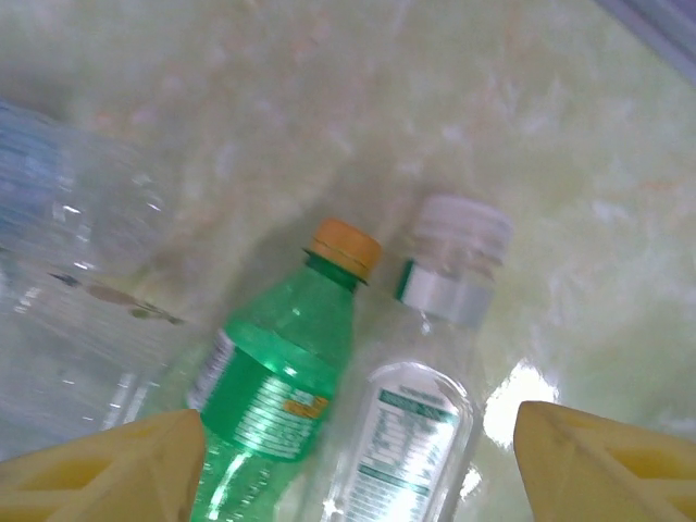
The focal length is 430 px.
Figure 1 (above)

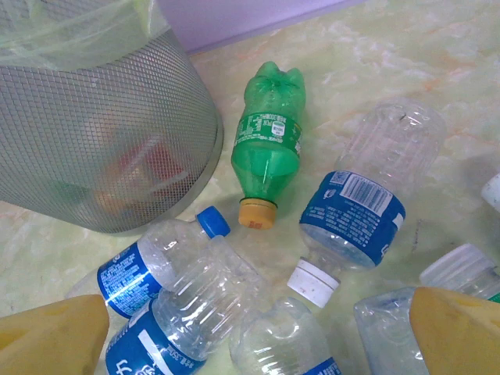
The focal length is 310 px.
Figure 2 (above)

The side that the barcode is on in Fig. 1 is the left.
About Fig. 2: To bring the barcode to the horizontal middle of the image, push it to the left.
